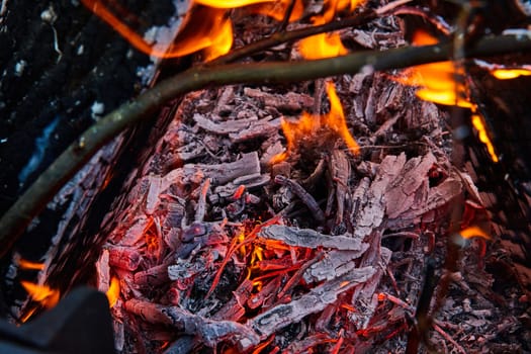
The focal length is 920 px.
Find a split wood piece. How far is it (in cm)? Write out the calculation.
Pixel: (193, 324)
Endpoints: (124, 304), (259, 342)
Size in pixels = sqrt((259 - 124)^2 + (342 - 304)^2) = 140 px
Actual size: about 9.0 cm
Depth = focal length * actual size / size in pixels = 920 * 9.0 / 140 = 59.1 cm
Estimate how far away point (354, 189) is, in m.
0.66
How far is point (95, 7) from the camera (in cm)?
48.2
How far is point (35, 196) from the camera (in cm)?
47.4
